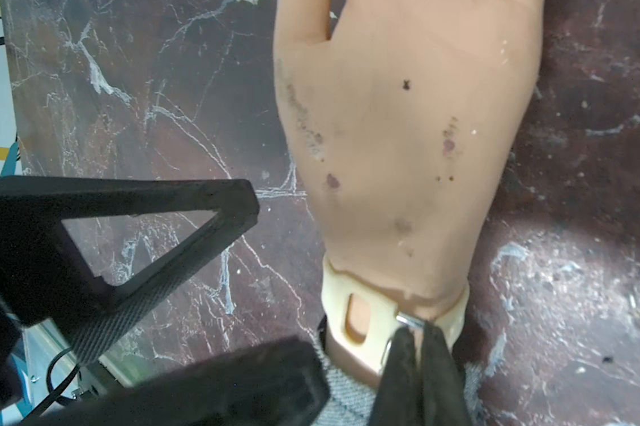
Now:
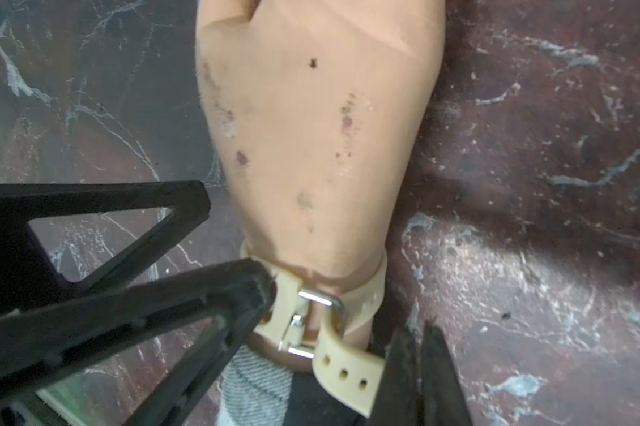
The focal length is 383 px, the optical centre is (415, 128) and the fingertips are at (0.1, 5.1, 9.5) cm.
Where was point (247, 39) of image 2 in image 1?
[329, 58]
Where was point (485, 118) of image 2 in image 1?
[596, 150]
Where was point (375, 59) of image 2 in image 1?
[477, 83]
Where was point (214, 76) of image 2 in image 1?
[299, 97]
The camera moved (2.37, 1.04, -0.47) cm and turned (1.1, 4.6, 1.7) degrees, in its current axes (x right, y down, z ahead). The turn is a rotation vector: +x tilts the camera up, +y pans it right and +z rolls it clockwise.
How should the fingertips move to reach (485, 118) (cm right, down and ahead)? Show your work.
In image 1: (596, 150)
Lens distortion: small
With the camera's turn undone = (596, 150) rotated by (-1.1, -4.6, -1.7) degrees = (561, 152)
Shift in x = 561 - 485 = 76 px
Pixels from centre = 561 - 415 = 146 px
Depth = (focal length × move right - pixels from centre × move ahead) / shift = (383 × 2.37 - 146 × (-0.47)) / 76 = (907.71 - (-68.62)) / 76 = 976.33 / 76 = 12.8 cm
Right of the camera = (x - centre x) × depth / focal length = (485 - 415) × 12.8 / 383 = 2.3 cm
Down from the camera = (y - centre y) × depth / focal length = (118 - 128) × 12.8 / 383 = -0.3 cm
Offset = (right, down, depth) - fingertips = (2.3, -0.3, 12.8) - (0.1, 5.1, 9.5) = (2.2, -5.4, 3.3) cm
Is that point where the fingertips would close? no
